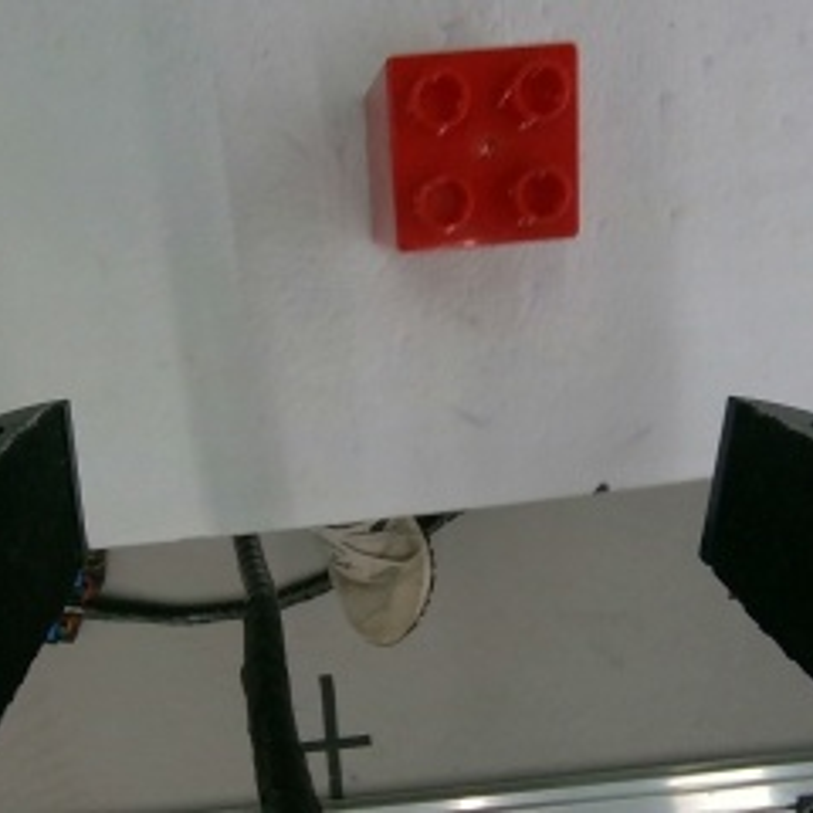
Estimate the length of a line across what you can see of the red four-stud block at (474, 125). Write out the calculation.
True size: about 3.1 cm
Edges: (471, 47), (480, 244)
Size in the image = sqrt((480 - 471)^2 + (244 - 47)^2) = 197 px
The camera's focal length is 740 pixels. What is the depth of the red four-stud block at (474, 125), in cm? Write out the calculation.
Depth = focal length * true size / size in the image = 740 * 3.1 / 197 = 11.6 cm
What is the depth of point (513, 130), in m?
0.121
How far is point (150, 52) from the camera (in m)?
0.155
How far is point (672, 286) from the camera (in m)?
0.171
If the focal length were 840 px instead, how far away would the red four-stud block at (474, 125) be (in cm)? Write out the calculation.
Depth = focal length * true size / size in the image = 840 * 3.1 / 197 = 13.2 cm
